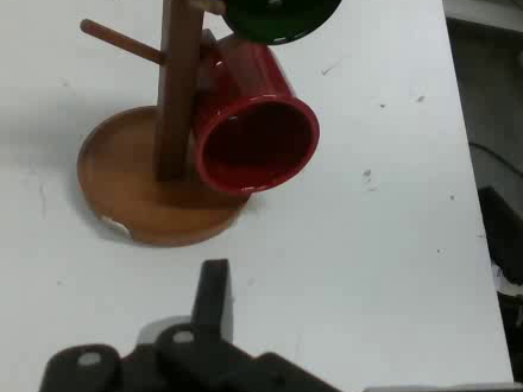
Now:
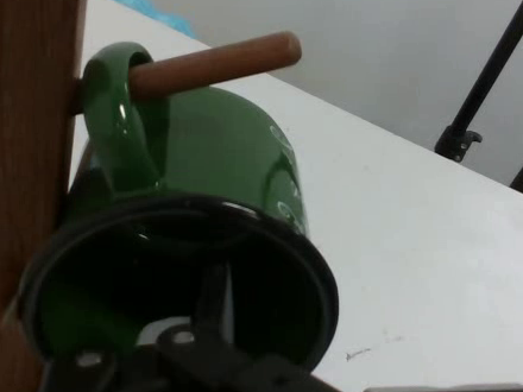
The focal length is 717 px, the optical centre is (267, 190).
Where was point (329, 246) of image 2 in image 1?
hidden
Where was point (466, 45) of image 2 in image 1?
out of view
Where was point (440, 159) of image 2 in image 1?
out of view
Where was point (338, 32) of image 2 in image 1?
out of view
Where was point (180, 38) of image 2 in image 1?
out of view
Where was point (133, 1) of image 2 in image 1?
out of view
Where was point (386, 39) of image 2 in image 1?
out of view
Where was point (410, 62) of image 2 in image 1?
out of view
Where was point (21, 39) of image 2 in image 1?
out of view
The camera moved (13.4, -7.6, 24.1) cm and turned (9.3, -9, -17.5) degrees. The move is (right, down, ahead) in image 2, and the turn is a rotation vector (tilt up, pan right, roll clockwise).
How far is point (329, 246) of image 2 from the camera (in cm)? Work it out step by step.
In image 1: hidden, so can't triangulate
Depth ~ 56.5 cm
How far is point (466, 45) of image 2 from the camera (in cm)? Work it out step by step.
In image 1: out of view, so can't triangulate
Depth ~ 101.0 cm
